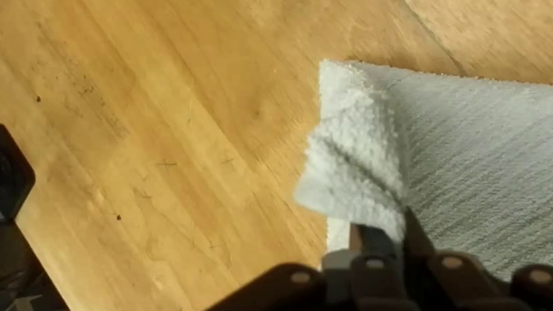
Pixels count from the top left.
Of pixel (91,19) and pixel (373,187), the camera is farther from pixel (91,19).
